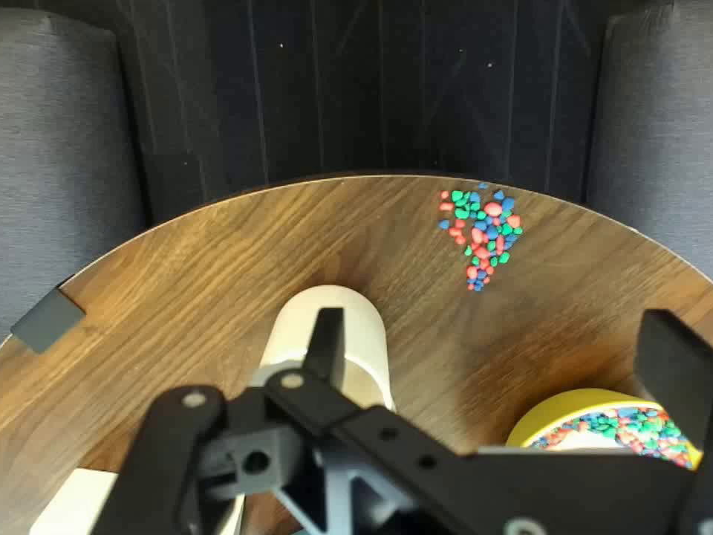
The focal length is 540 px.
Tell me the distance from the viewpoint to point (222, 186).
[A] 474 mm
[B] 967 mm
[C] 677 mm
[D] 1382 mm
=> [D] 1382 mm
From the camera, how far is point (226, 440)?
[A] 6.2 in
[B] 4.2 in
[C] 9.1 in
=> [B] 4.2 in
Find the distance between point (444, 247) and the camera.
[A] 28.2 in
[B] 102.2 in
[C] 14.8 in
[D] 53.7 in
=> [C] 14.8 in
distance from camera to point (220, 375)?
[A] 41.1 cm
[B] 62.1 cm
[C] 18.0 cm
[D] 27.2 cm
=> [A] 41.1 cm
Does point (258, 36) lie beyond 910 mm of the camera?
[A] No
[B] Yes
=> [B] Yes
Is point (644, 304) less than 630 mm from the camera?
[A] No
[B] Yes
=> [B] Yes
